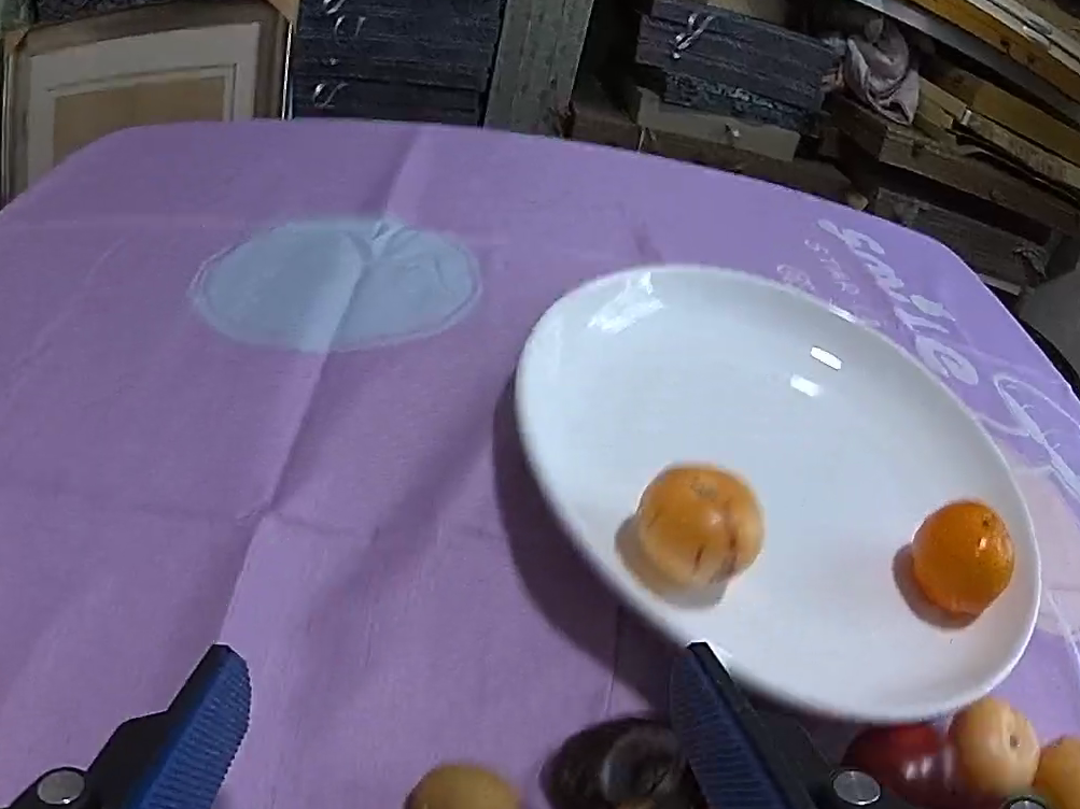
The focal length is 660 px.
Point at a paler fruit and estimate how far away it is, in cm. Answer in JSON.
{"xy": [701, 529], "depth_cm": 20.2}
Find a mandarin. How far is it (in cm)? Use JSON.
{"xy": [964, 571], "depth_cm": 20.6}
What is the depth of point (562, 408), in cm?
26.1
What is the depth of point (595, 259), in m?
0.406
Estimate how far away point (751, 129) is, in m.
1.099
